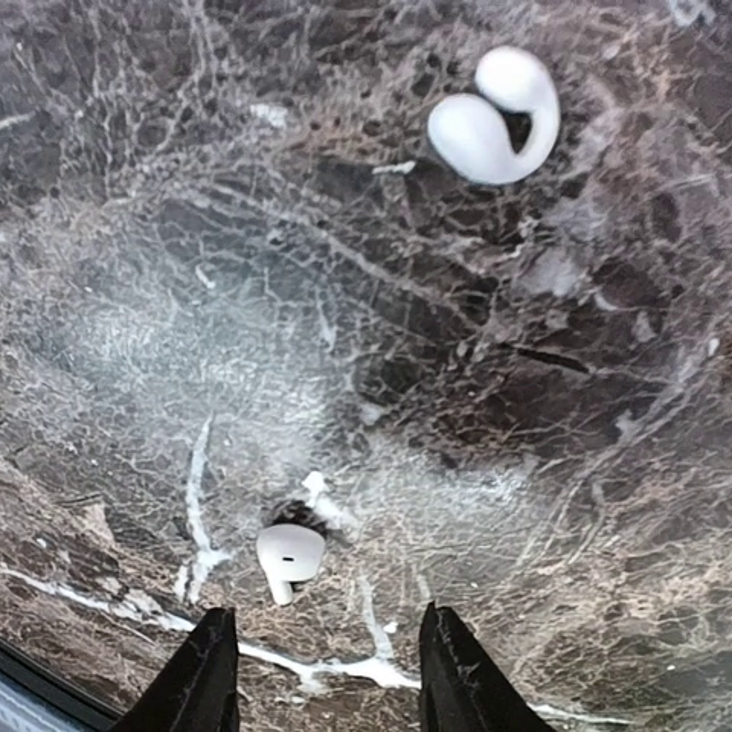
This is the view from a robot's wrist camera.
Along the tool axis, the white bean-shaped earbud seen at (465, 128) sits beyond the tool tip by 3.5 centimeters.
In the photo, the white bean-shaped earbud seen at (465, 128) is found to the right of the gripper.
The up/down move of the end effector in its own frame that lines it up with the white bean-shaped earbud seen at (465, 128) is 8.9 centimeters up.
